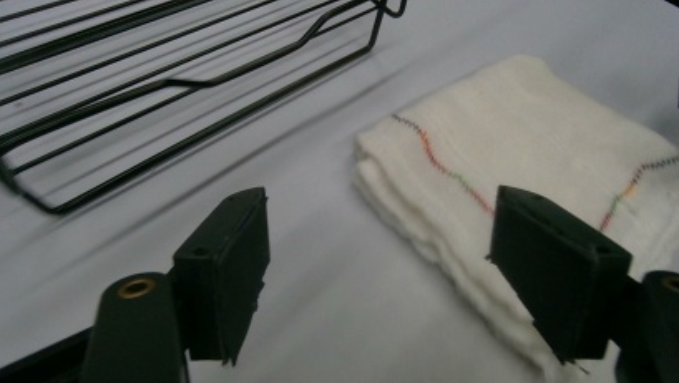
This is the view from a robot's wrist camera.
[request] How far does the spot at (78, 201) sit from the cloth near (522, 158)? Reply in plain English.
[reply] Best guess: 22.2 cm.
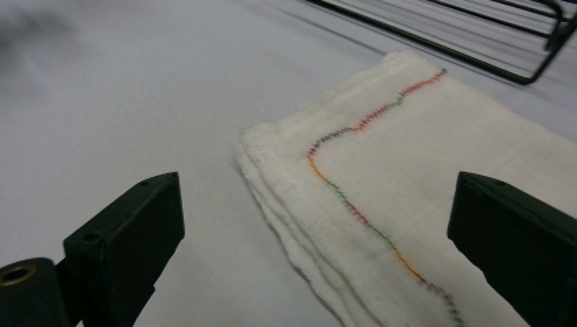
[request] How far does the spot at (290, 36) sit from the cloth near (400, 190)? Reply in plain English.
[reply] Best guess: 15.6 cm.
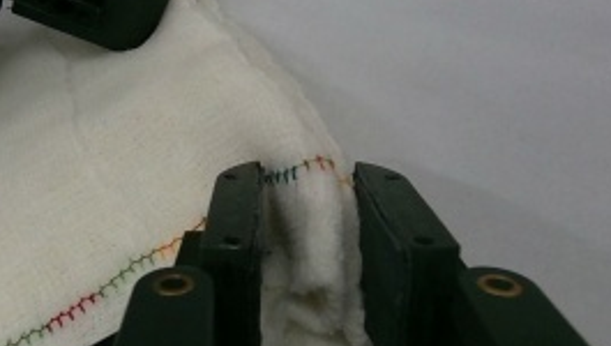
[request] How far does the spot at (291, 220) sit from the spot at (383, 252)? Reply in plain English.
[reply] Best guess: 2.0 cm.
